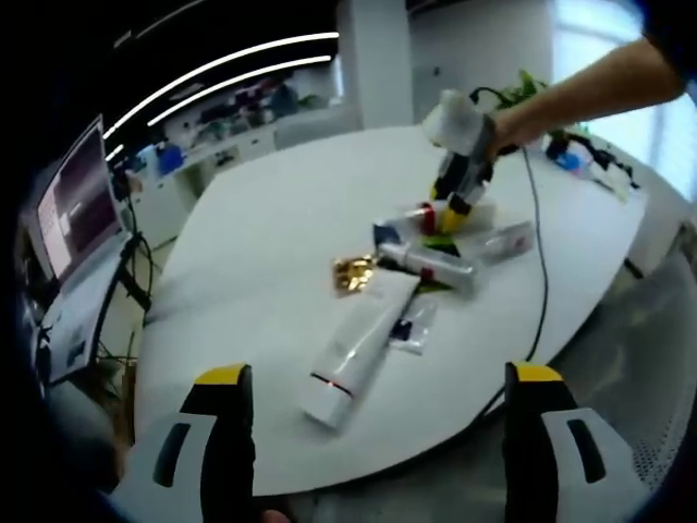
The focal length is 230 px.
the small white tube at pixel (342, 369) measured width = 5 cm
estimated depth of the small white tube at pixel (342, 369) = 18 cm
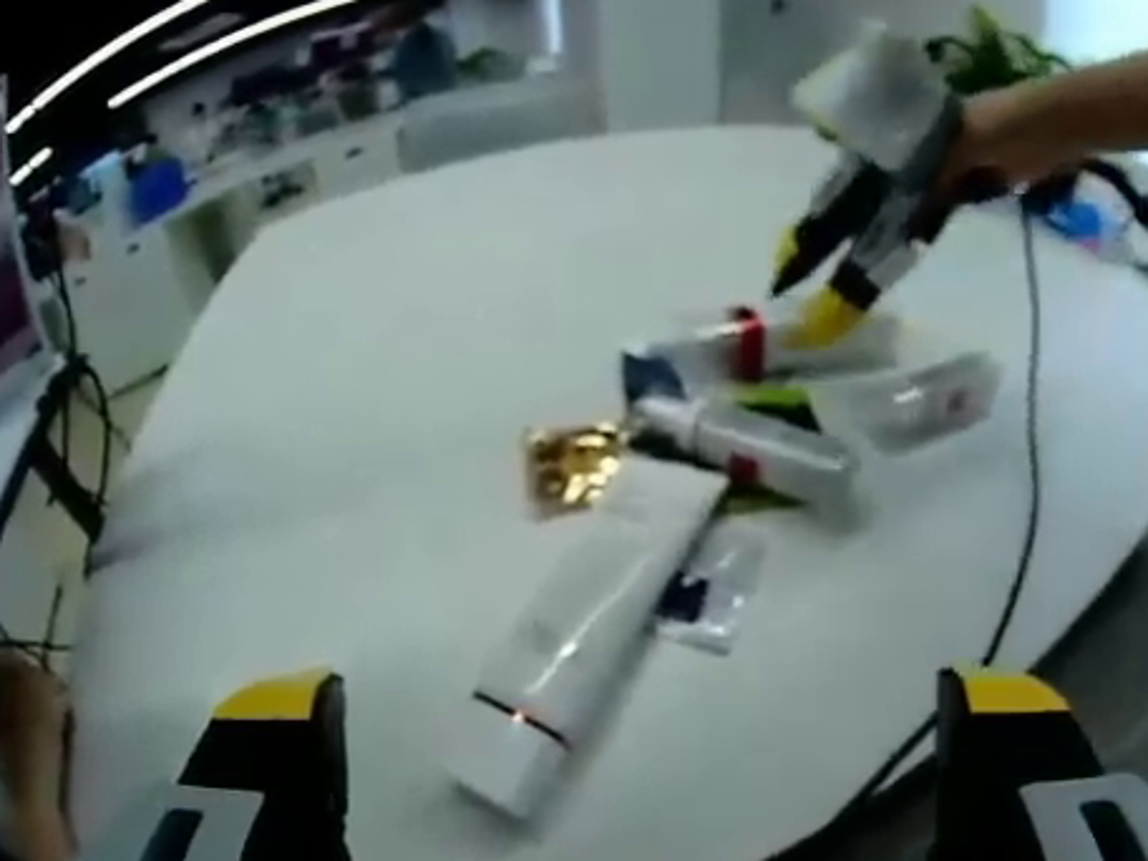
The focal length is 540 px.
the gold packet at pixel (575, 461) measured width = 5 cm
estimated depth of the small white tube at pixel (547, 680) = 18 cm
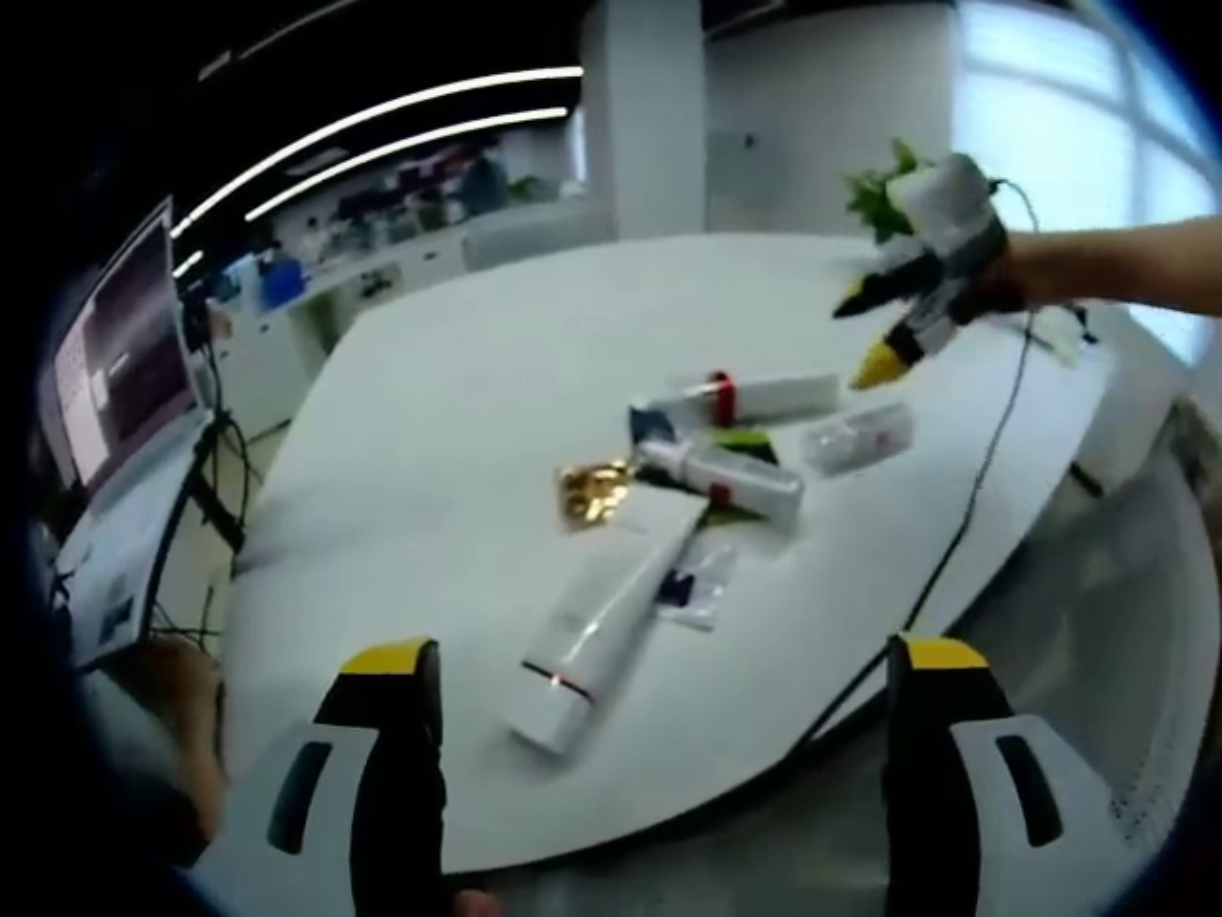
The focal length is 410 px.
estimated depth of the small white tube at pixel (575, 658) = 18 cm
